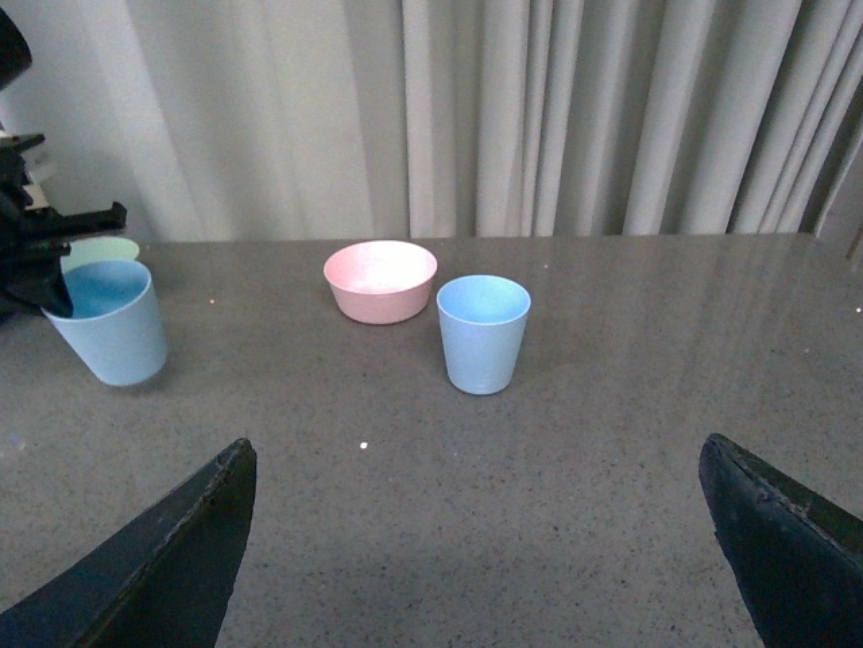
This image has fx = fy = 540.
Q: how far are the fingertips from the cup at (483, 309)?
Options: 65.5 centimetres | 38.8 centimetres | 23.0 centimetres | 13.6 centimetres
38.8 centimetres
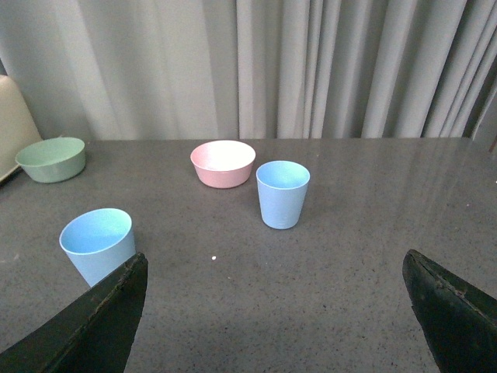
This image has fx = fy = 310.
Q: how far are the fingertips from the cup at (282, 179)?
Options: 38.9 centimetres | 20.3 centimetres
38.9 centimetres
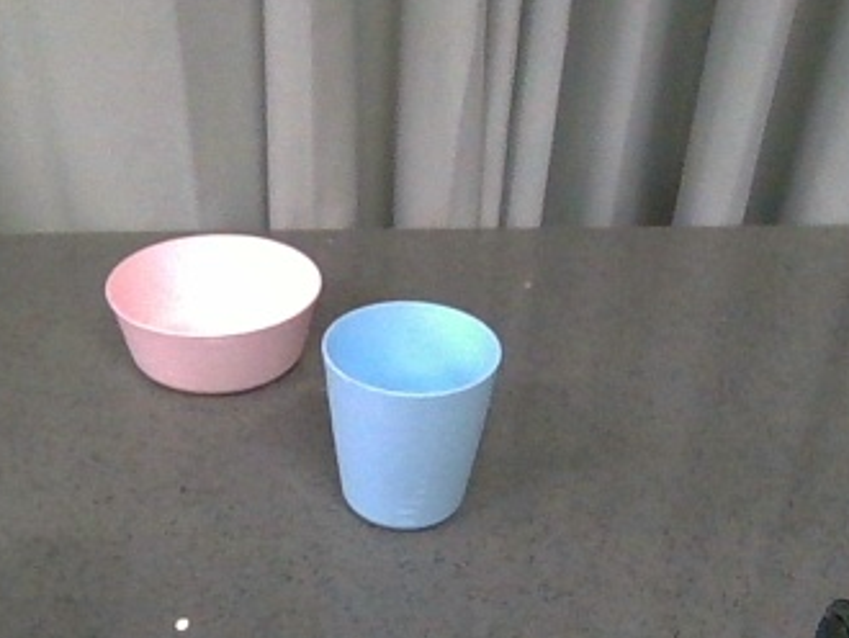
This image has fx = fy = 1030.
Q: how far are the fingertips from the cup at (412, 366)?
Options: 38.8 centimetres | 67.5 centimetres | 12.8 centimetres | 22.3 centimetres
38.8 centimetres
